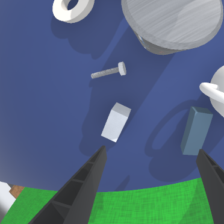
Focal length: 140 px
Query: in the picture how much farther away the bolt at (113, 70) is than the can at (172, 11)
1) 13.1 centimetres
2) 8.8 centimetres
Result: 1
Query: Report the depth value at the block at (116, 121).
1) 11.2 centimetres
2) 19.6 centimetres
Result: 2
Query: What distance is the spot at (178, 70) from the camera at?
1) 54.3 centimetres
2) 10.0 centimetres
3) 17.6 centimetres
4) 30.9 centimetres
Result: 3
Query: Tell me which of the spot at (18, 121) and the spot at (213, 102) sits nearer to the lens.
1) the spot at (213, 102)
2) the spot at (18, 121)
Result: 1
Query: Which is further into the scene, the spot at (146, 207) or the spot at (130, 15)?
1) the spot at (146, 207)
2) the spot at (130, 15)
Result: 1
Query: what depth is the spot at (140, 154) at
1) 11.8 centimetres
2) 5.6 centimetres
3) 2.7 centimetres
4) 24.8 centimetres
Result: 4
